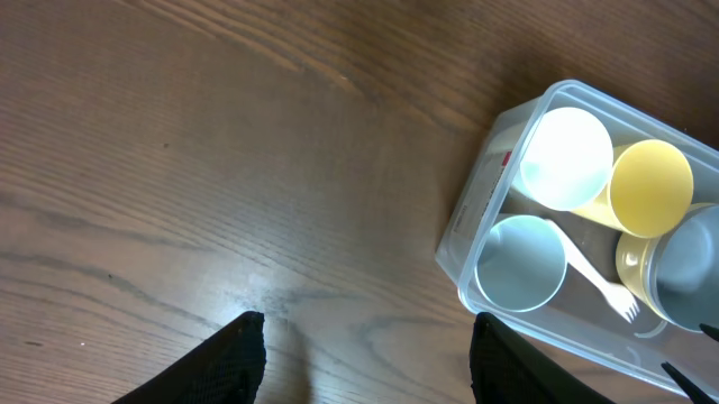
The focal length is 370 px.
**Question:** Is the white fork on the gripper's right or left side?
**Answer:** Right.

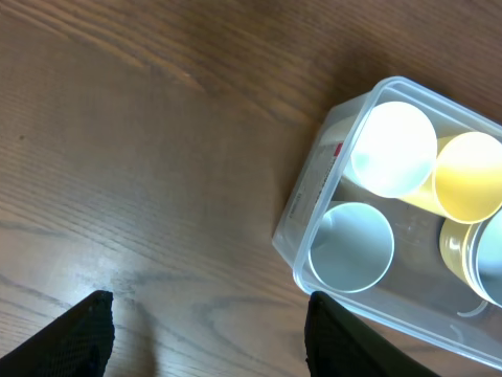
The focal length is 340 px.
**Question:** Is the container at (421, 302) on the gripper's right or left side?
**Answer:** Right.

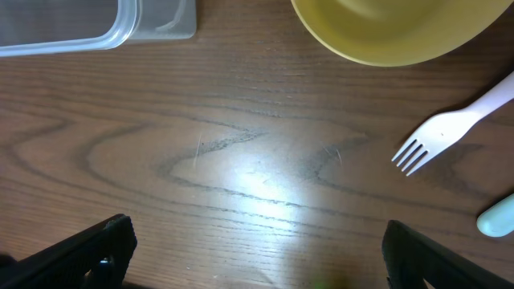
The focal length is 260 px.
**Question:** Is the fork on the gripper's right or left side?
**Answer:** Right.

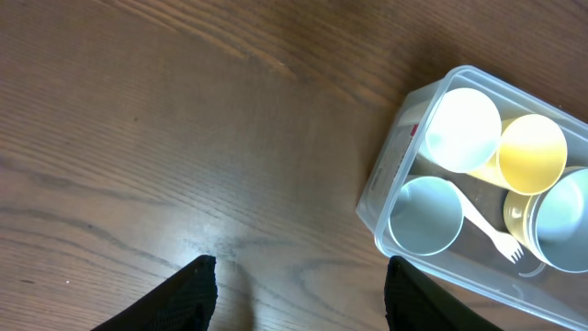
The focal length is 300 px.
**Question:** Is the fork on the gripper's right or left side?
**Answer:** Right.

